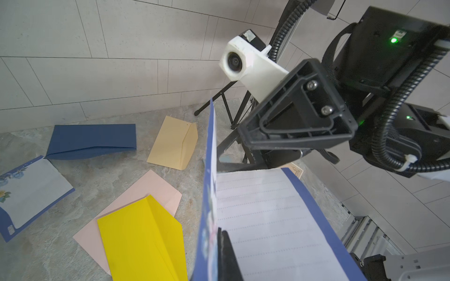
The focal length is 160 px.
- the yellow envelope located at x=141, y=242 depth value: 14.4 in
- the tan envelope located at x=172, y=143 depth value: 21.9 in
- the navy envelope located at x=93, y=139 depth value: 18.7 in
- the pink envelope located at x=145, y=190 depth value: 17.2 in
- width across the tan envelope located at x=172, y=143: 5.4 in
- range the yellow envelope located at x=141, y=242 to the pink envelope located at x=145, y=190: 4.8 in
